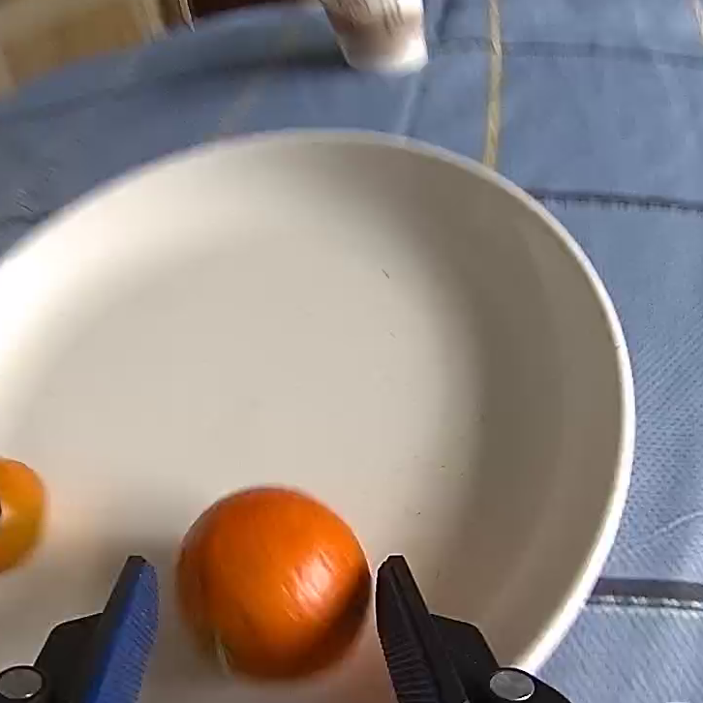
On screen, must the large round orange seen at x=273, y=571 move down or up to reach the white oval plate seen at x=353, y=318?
up
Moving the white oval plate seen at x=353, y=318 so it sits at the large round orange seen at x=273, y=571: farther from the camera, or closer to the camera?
closer
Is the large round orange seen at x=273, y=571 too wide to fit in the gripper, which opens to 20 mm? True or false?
true
